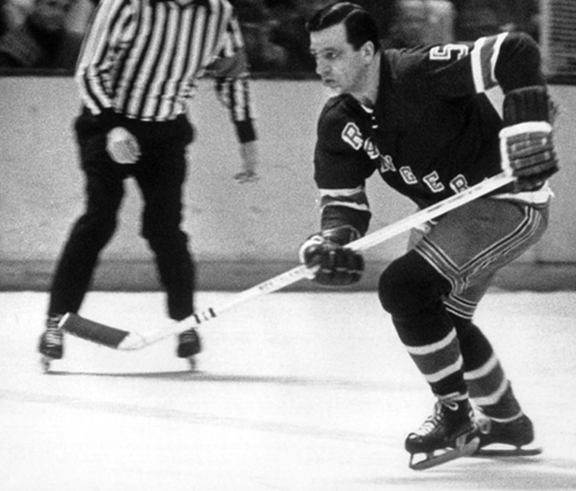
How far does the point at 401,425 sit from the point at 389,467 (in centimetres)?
129

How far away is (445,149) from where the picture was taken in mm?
9107

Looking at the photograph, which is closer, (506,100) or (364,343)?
(506,100)

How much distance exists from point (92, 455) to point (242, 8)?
24.7ft

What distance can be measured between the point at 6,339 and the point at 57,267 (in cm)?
140

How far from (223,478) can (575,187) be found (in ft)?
28.5

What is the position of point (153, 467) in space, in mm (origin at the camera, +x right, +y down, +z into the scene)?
(-332, 549, 9066)

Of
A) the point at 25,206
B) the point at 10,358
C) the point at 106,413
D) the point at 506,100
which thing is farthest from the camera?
the point at 25,206

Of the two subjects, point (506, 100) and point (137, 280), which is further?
point (137, 280)

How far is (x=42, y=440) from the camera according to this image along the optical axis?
32.1 feet

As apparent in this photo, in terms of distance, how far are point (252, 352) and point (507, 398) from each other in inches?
148

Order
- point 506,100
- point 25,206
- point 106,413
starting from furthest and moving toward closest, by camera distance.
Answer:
point 25,206, point 106,413, point 506,100

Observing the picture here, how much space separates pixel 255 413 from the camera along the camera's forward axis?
1077 centimetres

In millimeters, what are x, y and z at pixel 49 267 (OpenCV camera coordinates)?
(-1092, 99, 16784)

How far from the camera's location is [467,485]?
28.7 ft

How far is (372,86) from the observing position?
29.8 feet

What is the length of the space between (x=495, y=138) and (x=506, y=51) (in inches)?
15.2

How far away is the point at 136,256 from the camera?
16.9m

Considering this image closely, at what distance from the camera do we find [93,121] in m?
12.3

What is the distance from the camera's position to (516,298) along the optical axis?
1648 cm

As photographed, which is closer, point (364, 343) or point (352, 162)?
point (352, 162)

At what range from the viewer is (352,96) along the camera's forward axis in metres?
9.12

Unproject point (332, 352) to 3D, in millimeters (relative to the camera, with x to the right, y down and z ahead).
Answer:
(161, 387, 13330)
